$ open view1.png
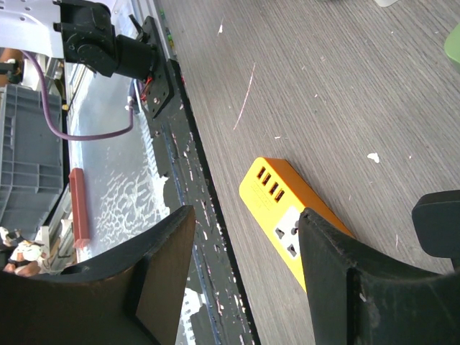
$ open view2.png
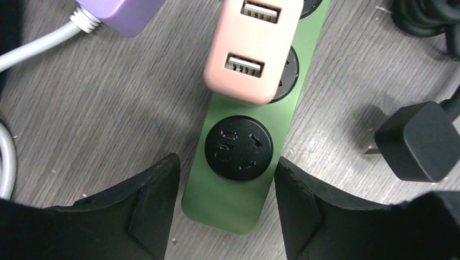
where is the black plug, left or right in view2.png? right
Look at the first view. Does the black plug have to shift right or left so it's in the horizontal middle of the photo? left
